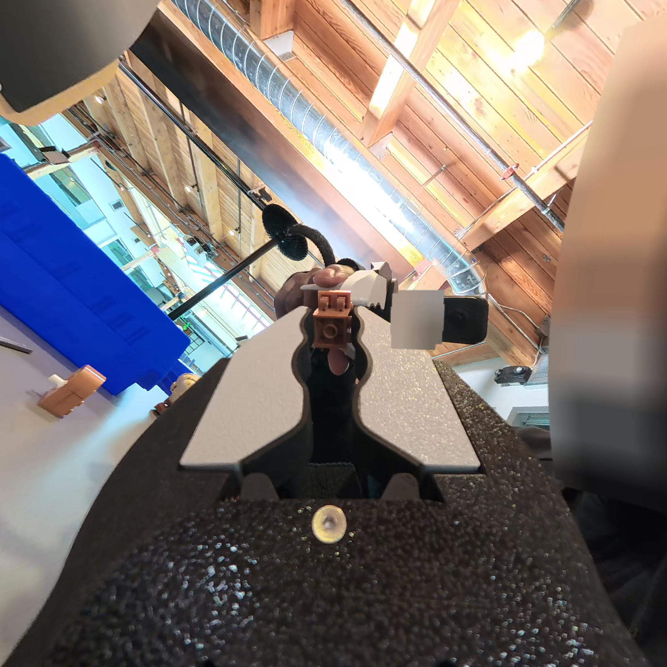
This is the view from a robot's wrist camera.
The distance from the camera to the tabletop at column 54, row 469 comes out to 0.15 m.
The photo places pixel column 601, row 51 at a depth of 1.50 m.
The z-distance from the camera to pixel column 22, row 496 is 0.12 m.
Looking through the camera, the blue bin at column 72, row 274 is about 0.30 m away.
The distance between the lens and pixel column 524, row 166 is 2.06 m.
